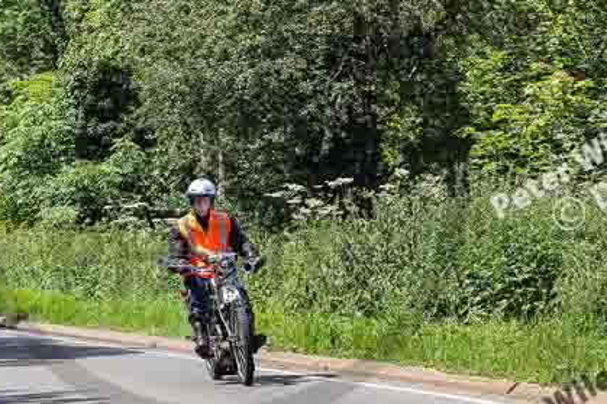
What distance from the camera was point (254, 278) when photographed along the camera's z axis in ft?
80.4

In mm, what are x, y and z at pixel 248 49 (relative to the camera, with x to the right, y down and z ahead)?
(-1168, -3234, 36867)

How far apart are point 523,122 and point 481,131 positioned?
2481 mm

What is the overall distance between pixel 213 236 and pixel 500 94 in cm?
2440

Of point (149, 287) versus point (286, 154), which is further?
point (286, 154)

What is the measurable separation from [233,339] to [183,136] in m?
21.2

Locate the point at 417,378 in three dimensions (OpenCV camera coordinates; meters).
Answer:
(1.13, 1.74, 17.26)

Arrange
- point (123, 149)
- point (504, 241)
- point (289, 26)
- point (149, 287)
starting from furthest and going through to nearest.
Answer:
point (123, 149) > point (289, 26) > point (149, 287) > point (504, 241)

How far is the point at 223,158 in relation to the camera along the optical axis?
38.0m

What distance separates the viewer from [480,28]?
4009 centimetres

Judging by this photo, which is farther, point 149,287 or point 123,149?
point 123,149

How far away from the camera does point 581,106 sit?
39.8m

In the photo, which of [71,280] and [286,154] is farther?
[286,154]

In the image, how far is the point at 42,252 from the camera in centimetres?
3347

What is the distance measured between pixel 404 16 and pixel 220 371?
70.3ft

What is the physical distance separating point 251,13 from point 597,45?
914 cm

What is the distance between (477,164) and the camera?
40.9 m

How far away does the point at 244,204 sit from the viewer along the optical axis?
125 ft

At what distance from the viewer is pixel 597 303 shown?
1779cm

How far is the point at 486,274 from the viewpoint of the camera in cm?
2001

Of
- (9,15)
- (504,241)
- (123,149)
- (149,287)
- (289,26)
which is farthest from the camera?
(9,15)

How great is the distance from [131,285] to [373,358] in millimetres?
10849

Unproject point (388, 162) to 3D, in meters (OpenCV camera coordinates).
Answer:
(1.95, -0.90, 39.86)
